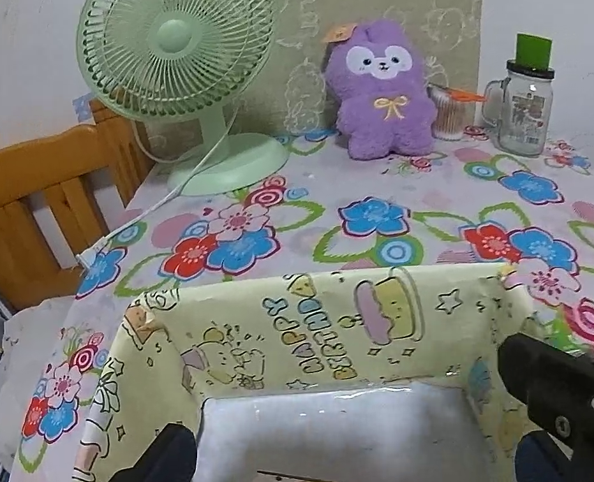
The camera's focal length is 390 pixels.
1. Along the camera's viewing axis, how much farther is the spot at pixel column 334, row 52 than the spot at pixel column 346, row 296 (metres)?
0.336
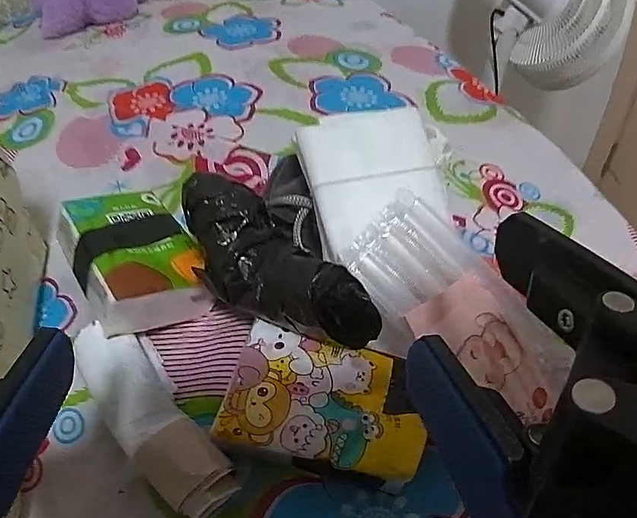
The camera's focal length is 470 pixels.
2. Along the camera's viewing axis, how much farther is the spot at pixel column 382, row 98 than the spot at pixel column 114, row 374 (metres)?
0.174
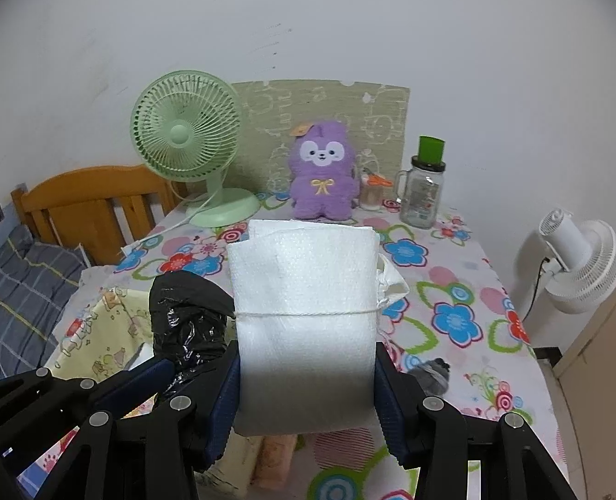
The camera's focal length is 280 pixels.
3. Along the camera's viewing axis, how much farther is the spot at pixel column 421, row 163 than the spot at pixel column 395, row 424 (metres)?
0.433
